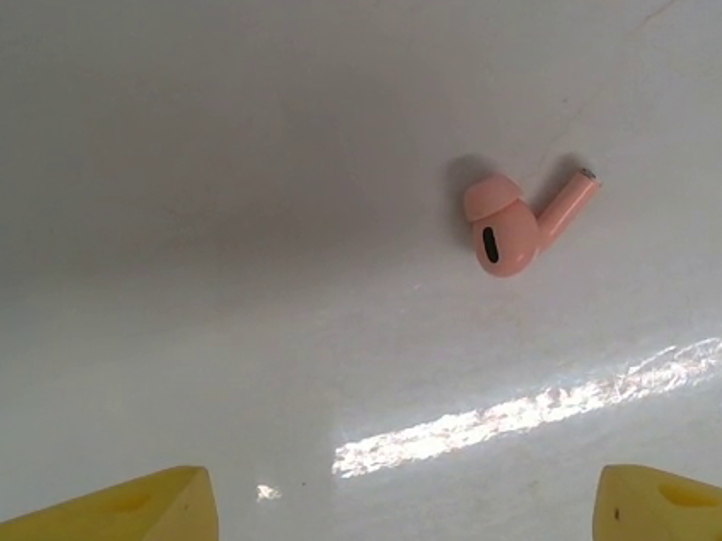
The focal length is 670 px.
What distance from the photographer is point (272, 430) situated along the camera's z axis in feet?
0.534

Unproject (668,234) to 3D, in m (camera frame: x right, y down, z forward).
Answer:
(0.072, -0.008, 0.154)

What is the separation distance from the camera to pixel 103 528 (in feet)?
0.250

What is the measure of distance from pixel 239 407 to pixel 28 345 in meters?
0.050

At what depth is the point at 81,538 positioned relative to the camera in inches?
2.92

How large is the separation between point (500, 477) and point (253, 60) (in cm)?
11.5

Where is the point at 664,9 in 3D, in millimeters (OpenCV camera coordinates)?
(67, -58, 143)

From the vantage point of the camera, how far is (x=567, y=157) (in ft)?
0.491

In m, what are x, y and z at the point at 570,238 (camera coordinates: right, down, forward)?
(0.049, -0.008, 0.154)

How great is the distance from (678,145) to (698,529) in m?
0.105

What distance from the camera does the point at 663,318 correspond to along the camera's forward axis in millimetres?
159

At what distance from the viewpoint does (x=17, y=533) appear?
2.98 inches

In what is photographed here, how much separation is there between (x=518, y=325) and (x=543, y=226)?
0.081 ft

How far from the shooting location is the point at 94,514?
0.260 ft

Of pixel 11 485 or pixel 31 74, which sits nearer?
pixel 31 74

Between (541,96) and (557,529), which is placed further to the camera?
(557,529)

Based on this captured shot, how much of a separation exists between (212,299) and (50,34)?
6.6 cm

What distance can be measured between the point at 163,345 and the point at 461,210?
0.247ft

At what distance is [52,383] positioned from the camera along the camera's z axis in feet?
0.521

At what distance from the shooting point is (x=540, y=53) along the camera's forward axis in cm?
14.5
